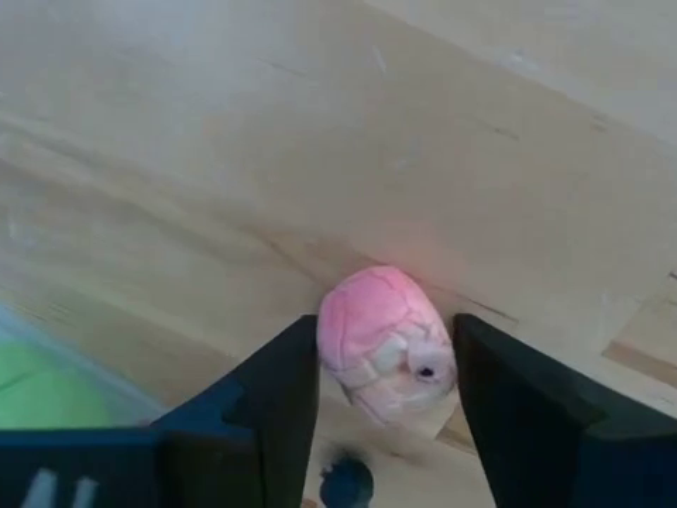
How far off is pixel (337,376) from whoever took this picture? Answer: 0.09 m, roughly.
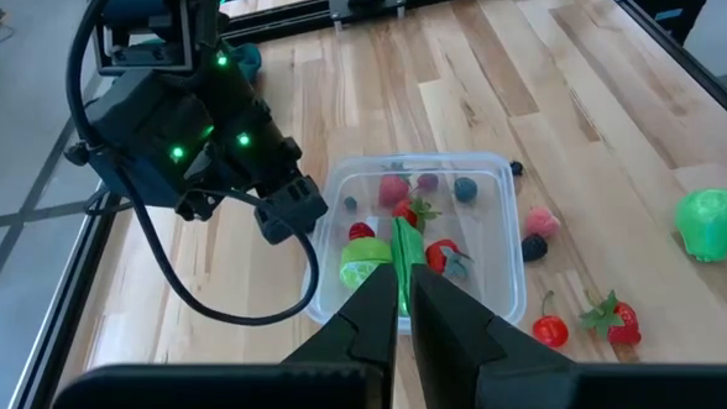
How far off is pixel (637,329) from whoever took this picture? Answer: 0.30 m, roughly.
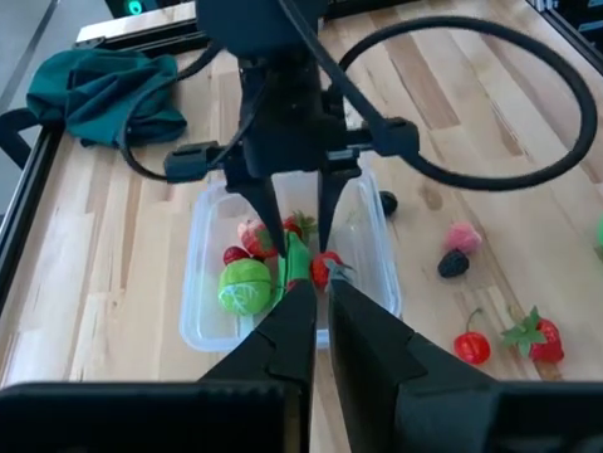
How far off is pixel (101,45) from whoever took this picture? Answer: 0.76 m, roughly.
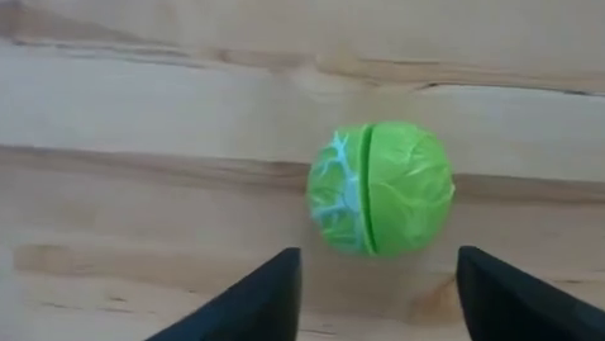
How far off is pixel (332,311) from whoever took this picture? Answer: 0.18 m, roughly.
